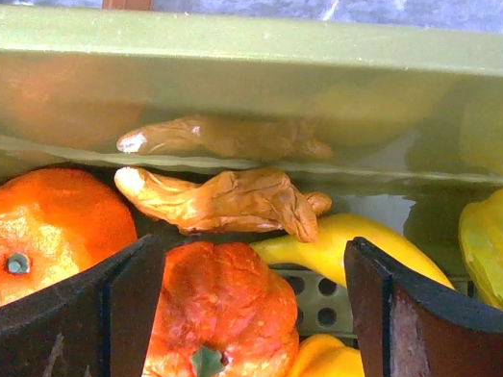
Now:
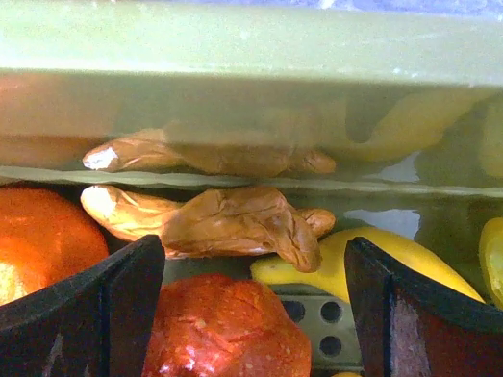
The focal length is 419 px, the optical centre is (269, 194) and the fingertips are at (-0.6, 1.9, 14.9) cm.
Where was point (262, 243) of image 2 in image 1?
[268, 219]
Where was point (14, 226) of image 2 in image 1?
[61, 198]
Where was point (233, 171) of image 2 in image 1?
[244, 155]
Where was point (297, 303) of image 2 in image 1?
[298, 278]
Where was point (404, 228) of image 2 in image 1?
[393, 212]
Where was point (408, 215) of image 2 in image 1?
[396, 202]
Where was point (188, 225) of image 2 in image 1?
[205, 202]
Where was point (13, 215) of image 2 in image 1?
[60, 189]
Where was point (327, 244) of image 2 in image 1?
[323, 222]
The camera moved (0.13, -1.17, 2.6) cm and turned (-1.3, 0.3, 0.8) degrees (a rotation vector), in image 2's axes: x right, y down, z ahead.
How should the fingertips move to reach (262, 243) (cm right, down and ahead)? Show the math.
In image 1: (268, 219)
Lens distortion: small
Corrected for the turn = (268, 219) rotated by (1.3, -0.3, -0.8) degrees = (266, 209)
Shift in y = 209 - 243 = -34 px
Pixels from centre = 209 - 194 = 15 px
Depth = (focal length * move down - pixels from centre * move ahead) / shift = (419 * (-1.17) - 15 * 2.6) / (-34) = (-490.23 - 39) / (-34) = -529.23 / (-34) = 15.6 cm
Right of the camera = (x - centre x) * depth / focal length = (262 - 269) * 15.6 / 419 = -0.3 cm
Down from the camera = (y - centre y) * depth / focal length = (243 - 194) * 15.6 / 419 = 1.8 cm
Offset = (right, down, depth) - fingertips = (-0.3, 1.8, 15.6) - (-0.6, 1.9, 14.9) = (0.3, -0.1, 0.7) cm
Would the fingertips close on that exact spot? yes
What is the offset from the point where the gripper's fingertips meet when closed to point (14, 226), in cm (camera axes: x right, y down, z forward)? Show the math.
In image 1: (61, 198)
Lens distortion: small
Corrected for the turn = (61, 198) rotated by (1.3, -0.3, -0.8) degrees = (58, 191)
Shift in x = 58 - 14 = 44 px
Pixels from centre = 58 - 269 = -211 px
Depth = (focal length * move right - pixels from centre * move ahead) / shift = (419 * 0.13 - (-211) * 2.6) / 44 = (54.47 - (-548.6)) / 44 = 603.07 / 44 = 13.7 cm
Right of the camera = (x - centre x) * depth / focal length = (14 - 269) * 13.7 / 419 = -8.3 cm
Down from the camera = (y - centre y) * depth / focal length = (226 - 194) * 13.7 / 419 = 1.0 cm
Offset = (right, down, depth) - fingertips = (-8.3, 1.0, 13.7) - (-0.6, 1.9, 14.9) = (-7.7, -0.9, -1.2) cm
Would the fingertips close on that exact spot? no
